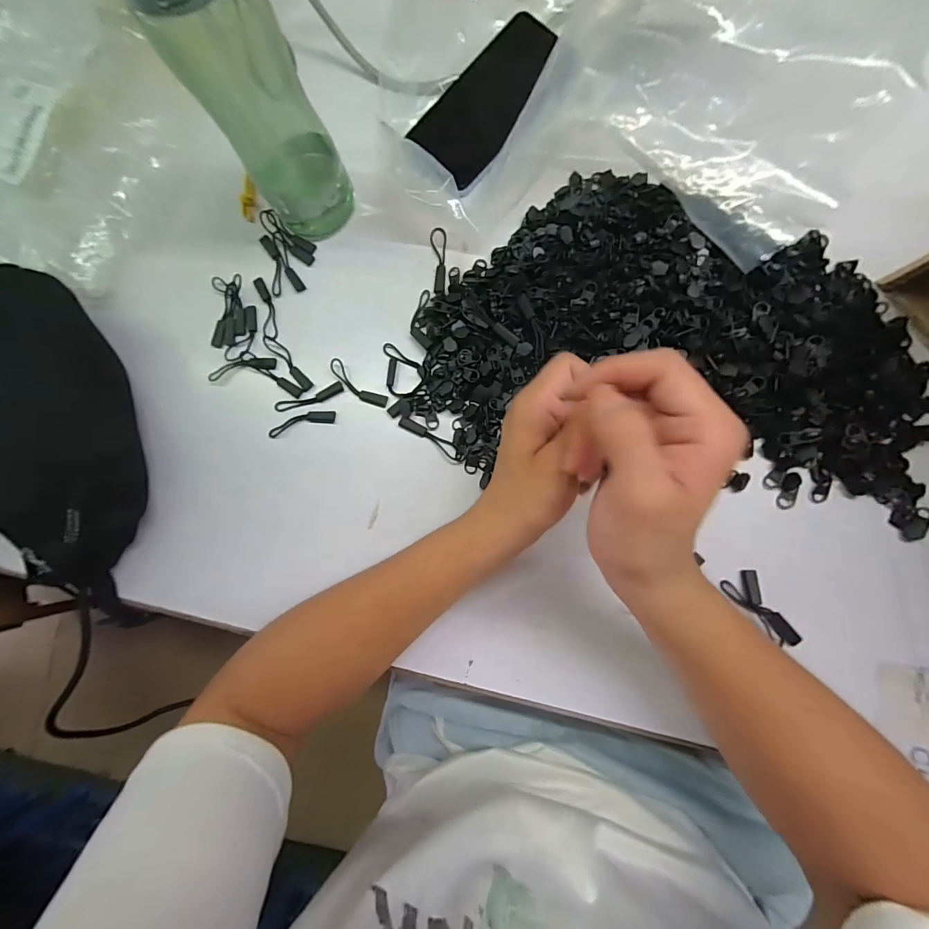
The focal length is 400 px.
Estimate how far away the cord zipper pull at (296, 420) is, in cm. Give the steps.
Opposite edges: (269, 430), (336, 413)
Actual size ≈ 5.8 cm
Size in pixels = √((336 - 269)² + (430 - 413)²) = 69 px
Depth = focal length × actual size / size in pixels = 400 × 5.8 / 69 = 33.6 cm
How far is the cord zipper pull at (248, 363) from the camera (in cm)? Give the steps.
Opposite edges: (208, 375), (276, 368)
Actual size ≈ 5.9 cm
Size in pixels = √((276 - 208)² + (375 - 368)²) = 68 px
Depth = focal length × actual size / size in pixels = 400 × 5.9 / 68 = 34.7 cm
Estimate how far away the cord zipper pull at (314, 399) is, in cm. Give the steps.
Opposite edges: (276, 411), (343, 386)
Actual size ≈ 6.1 cm
Size in pixels = √((343 - 276)² + (411 - 386)²) = 72 px
Depth = focal length × actual size / size in pixels = 400 × 6.1 / 72 = 33.9 cm
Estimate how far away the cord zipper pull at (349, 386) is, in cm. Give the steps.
Opposite edges: (330, 364), (386, 408)
Actual size ≈ 6.0 cm
Size in pixels = √((386 - 330)² + (408 - 364)²) = 71 px
Depth = focal length × actual size / size in pixels = 400 × 6.0 / 71 = 33.8 cm
